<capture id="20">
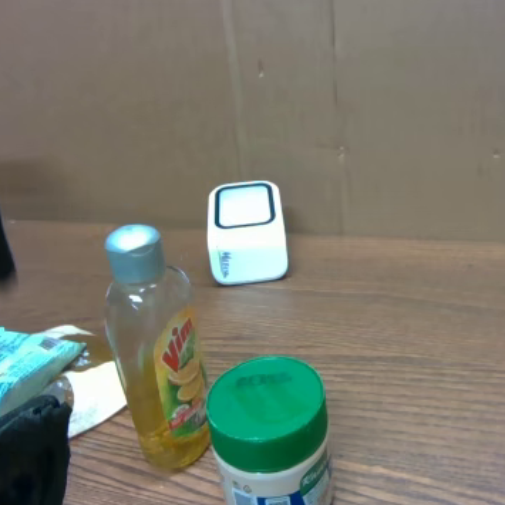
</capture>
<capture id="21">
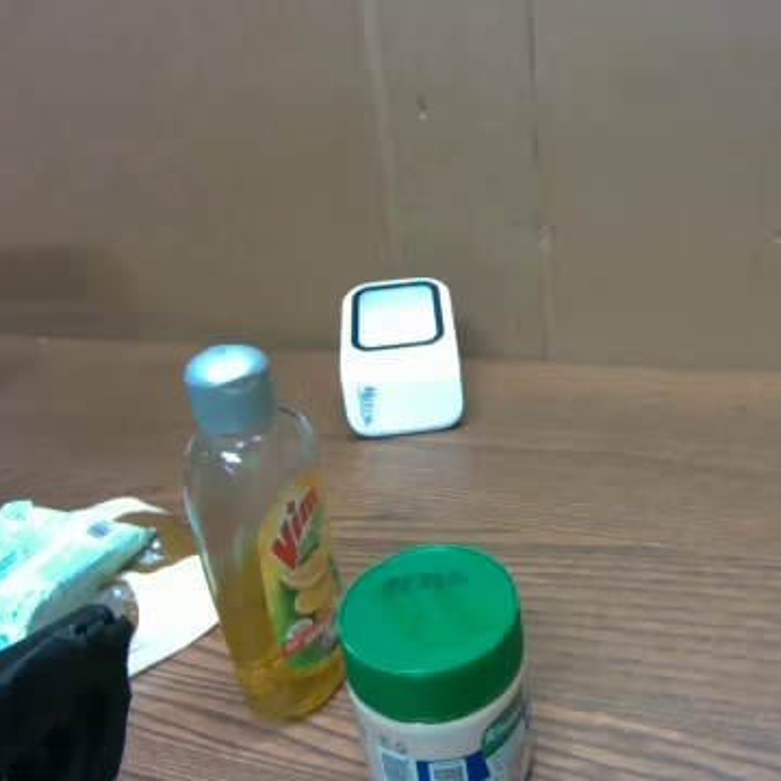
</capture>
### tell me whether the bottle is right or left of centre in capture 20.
Left.

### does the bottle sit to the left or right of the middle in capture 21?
Left.

